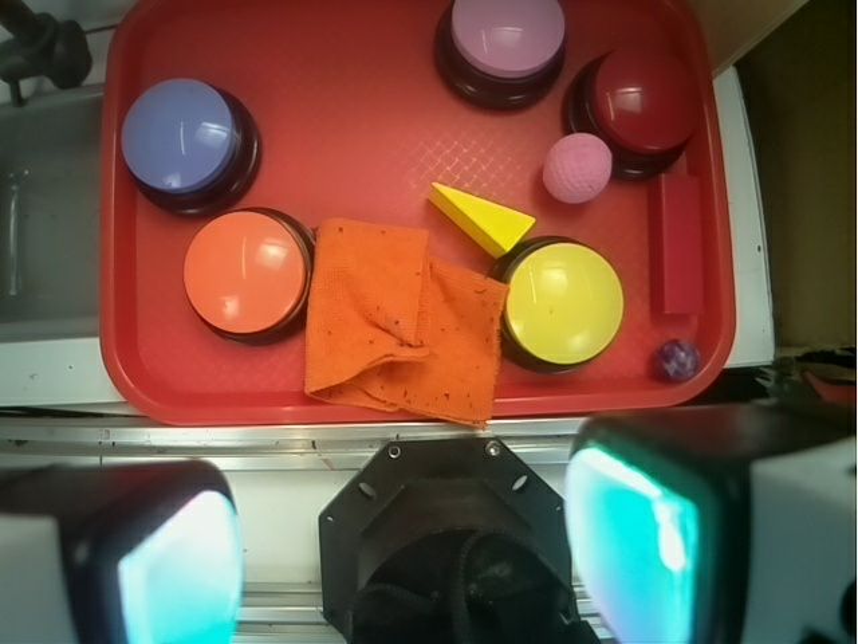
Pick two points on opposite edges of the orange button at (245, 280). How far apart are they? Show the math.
Actual size ~ 7.3 cm
Edges: (236, 339), (257, 208)
Apparent size = sqrt((257 - 236)**2 + (339 - 208)**2) = 133 px
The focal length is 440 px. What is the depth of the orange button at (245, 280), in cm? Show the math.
Distance from the camera = focal length * actual size / apparent size = 440 * 7.3 / 133 = 24.2 cm
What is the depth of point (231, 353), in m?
0.265
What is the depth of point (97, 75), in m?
0.269
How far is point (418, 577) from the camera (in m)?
0.181
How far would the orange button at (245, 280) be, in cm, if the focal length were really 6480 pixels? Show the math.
Distance from the camera = focal length * actual size / apparent size = 6480 * 7.3 / 133 = 355.7 cm
